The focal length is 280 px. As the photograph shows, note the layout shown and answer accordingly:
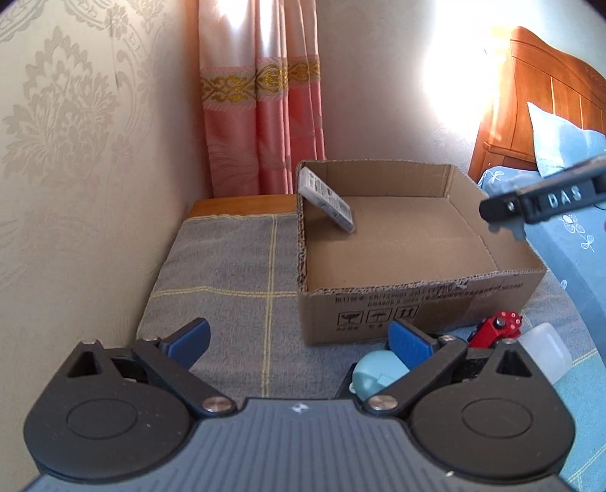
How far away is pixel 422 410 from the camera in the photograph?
54 mm

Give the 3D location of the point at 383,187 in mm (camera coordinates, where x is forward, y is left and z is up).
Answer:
(414, -130, 103)

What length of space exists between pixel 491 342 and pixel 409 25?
1.082m

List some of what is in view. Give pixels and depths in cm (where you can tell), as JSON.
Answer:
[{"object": "translucent white container", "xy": [545, 356]}, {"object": "open cardboard box", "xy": [417, 299], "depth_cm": 20.8}, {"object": "red toy", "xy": [496, 327], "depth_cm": 19.5}, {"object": "grey checked cloth", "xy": [227, 265], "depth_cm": 32.1}, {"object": "clear plastic case", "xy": [328, 199]}]

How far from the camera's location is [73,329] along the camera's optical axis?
6.77 inches

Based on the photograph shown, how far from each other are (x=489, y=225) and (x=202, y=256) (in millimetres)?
304

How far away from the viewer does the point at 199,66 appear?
0.388m

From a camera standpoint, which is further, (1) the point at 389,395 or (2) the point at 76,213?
(2) the point at 76,213

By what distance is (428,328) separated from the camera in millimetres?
240

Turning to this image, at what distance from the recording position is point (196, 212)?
1.387ft

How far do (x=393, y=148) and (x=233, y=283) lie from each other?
0.993 meters

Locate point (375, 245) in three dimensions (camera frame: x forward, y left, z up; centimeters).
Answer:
(33.2, -9.2, 1.0)

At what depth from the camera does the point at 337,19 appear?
72.5 centimetres

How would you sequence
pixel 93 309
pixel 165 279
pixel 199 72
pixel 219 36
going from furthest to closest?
pixel 199 72, pixel 219 36, pixel 165 279, pixel 93 309

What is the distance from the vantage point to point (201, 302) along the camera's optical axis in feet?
0.910

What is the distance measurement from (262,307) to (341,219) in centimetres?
14.3

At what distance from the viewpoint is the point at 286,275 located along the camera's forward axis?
0.317 meters
